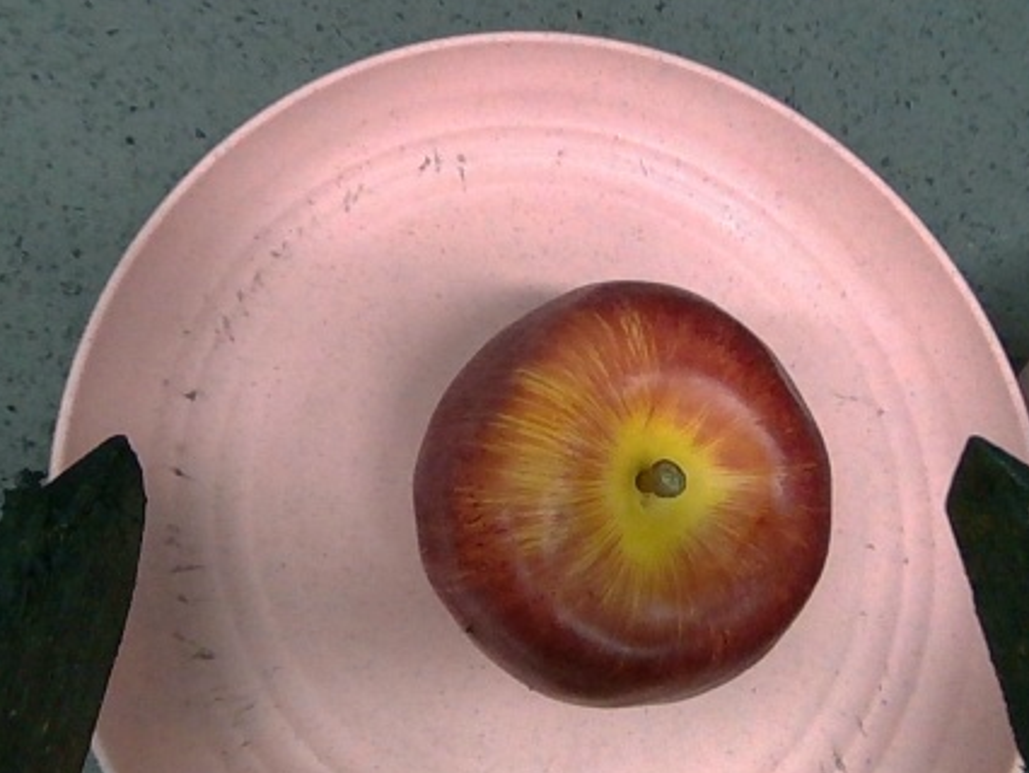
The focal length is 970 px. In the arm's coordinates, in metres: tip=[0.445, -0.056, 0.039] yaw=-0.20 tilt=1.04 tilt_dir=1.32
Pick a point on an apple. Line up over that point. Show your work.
Apple: at (626, 506)
Going straight down, the gripper lands at: (419, 662)
Offset right in the image ≈ 0.028 m
Offset up in the image ≈ 0.017 m
Image right, in the arm's axes = (cos(yaw), sin(yaw)) = (cos(-0.20), sin(-0.20)) = (0.980, -0.199)
Image up, in the arm's axes = (-sin(yaw), cos(yaw)) = (0.199, 0.980)
Move = offset right × image right + offset up × image up = 0.028 × (0.980, -0.199) + 0.017 × (0.199, 0.980) = (0.031, 0.011) m
New position = tip + move = (0.445, -0.056) + (0.031, 0.011) = (0.476, -0.045) m
Distance to move = √(0.031² + 0.011²) = 0.033 m
Lined up before the move (within 0.02 m)? 0.033 ≥ 0.02, so no
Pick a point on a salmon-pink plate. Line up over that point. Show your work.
Salmon-pink plate: at (305, 711)
Going straight down, the gripper lands at: (419, 662)
Offset right in the image ≈ -0.024 m
Offset up in the image ≈ -0.011 m
Image right, in the arm's axes = (cos(yaw), sin(yaw)) = (cos(-0.20), sin(-0.20)) = (0.980, -0.199)
Image up, in the arm's axes = (-sin(yaw), cos(yaw)) = (0.199, 0.980)
Move = offset right × image right + offset up × image up = -0.024 × (0.980, -0.199) + (-0.011) × (0.199, 0.980) = (-0.026, -0.006) m
New position = tip + move = (0.445, -0.056) + (-0.026, -0.006) = (0.419, -0.062) m
Distance to move = √((-0.026)² + (-0.006)²) = 0.027 m
Lined up before the move (within 0.02 m)? 0.027 ≥ 0.02, so no
